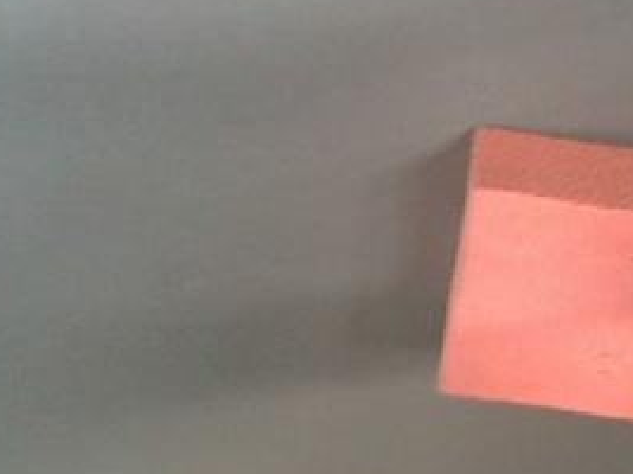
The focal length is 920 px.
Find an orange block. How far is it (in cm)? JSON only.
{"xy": [565, 268], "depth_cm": 23.6}
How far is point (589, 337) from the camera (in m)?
0.24
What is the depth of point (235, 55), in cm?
28.3
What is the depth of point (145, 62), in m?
0.29
